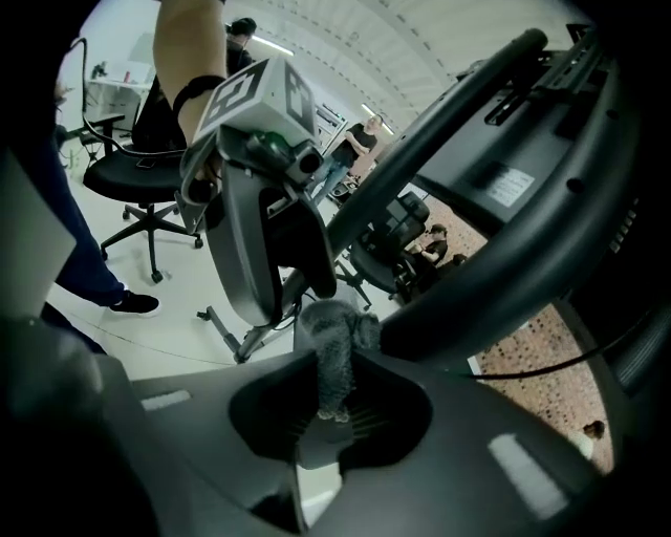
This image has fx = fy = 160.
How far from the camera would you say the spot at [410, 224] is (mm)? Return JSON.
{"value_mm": 1493}

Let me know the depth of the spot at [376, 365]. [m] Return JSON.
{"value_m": 0.072}

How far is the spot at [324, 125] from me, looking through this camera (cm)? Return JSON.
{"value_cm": 349.8}

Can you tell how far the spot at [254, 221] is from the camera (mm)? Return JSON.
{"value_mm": 76}

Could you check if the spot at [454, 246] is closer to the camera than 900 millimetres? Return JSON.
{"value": false}

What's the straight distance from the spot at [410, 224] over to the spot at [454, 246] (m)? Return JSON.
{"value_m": 1.396}

